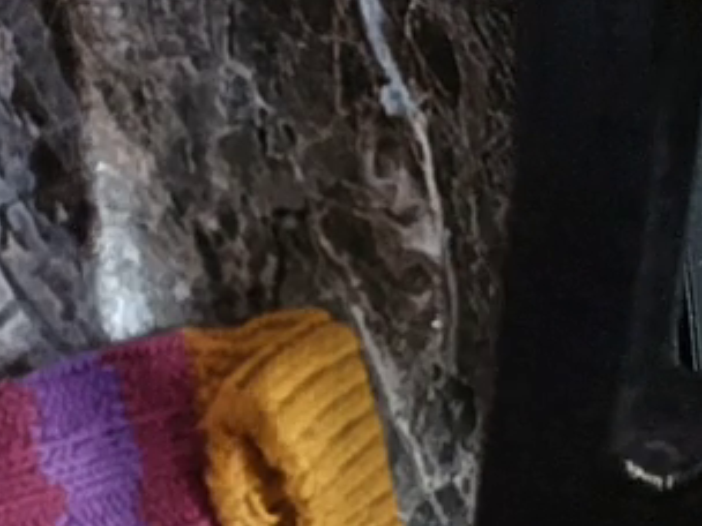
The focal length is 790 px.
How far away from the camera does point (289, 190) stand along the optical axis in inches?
4.01

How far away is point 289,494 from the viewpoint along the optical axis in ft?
0.280

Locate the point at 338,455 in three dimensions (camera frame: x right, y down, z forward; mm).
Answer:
(-1, 22, 89)

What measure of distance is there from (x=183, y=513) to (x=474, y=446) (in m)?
0.052

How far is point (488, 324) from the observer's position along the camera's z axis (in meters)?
0.124

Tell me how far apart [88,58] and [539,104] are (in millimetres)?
57

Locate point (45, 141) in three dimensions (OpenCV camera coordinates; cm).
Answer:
(-3.3, -1.3, 8.1)

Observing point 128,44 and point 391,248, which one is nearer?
point 128,44

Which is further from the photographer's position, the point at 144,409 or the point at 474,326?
the point at 474,326

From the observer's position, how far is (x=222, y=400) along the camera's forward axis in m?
0.085

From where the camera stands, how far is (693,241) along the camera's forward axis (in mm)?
173

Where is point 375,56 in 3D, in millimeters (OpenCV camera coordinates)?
(4, -30, 114)

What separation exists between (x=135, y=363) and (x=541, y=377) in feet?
0.153

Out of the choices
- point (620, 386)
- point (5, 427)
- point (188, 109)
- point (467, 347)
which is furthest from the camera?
point (467, 347)

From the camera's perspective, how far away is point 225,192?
0.095 meters

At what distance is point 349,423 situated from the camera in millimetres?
91

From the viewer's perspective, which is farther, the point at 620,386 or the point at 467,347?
the point at 467,347

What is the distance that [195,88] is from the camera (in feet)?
0.308

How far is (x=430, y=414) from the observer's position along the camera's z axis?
4.49 inches

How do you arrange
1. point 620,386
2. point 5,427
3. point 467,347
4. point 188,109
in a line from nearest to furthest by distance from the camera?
point 620,386 < point 5,427 < point 188,109 < point 467,347

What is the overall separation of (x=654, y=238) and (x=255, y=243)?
5.8cm
